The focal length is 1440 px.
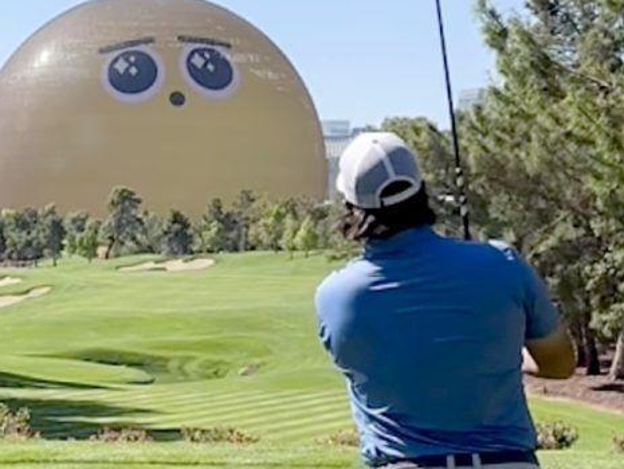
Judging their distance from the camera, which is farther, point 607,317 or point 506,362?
point 607,317

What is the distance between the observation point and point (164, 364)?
2030 inches

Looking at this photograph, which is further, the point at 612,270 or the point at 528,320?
the point at 612,270

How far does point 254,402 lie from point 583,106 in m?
17.4

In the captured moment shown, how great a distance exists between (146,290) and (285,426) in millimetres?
45970

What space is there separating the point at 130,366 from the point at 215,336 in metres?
4.39

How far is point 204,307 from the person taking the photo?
63.0 m

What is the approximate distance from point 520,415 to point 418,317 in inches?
15.2

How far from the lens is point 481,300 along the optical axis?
3616 mm

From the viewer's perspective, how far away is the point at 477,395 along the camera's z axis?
362 centimetres

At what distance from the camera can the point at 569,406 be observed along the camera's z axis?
32014 millimetres

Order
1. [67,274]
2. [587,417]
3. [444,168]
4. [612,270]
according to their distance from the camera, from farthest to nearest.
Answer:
[67,274], [444,168], [612,270], [587,417]

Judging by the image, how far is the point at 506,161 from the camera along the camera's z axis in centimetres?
3686

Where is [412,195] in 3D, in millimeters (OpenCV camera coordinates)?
(259, -100, 3743)

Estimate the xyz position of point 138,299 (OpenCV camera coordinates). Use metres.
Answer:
(-8.17, 3.04, 67.65)

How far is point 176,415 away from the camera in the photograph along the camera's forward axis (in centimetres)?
2922

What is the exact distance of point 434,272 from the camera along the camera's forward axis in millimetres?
3642

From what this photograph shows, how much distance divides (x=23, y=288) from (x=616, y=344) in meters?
38.9

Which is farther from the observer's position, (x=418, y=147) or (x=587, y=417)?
(x=418, y=147)

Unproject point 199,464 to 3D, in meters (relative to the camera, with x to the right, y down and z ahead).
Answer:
(-0.87, 1.78, 11.10)

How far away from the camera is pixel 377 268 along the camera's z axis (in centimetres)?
370

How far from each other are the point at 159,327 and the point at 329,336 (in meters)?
54.9

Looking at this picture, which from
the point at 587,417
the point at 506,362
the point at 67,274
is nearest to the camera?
the point at 506,362
